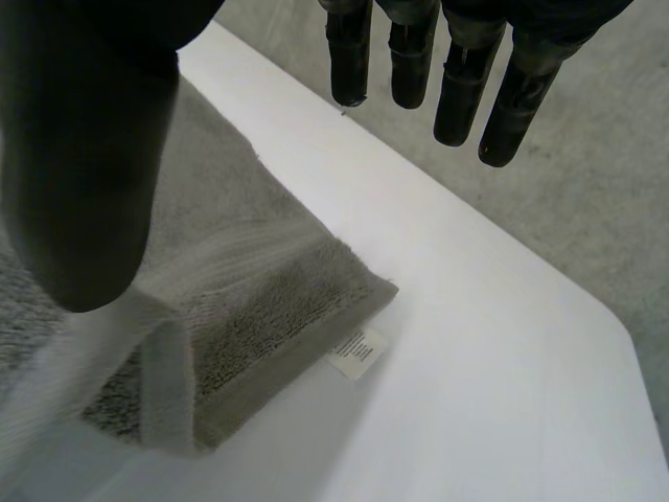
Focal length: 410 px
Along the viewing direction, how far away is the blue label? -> I don't see a blue label.
How far does the camera sit from the small white label? -> That's 26.3 cm.
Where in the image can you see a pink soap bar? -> I don't see any pink soap bar in this image.
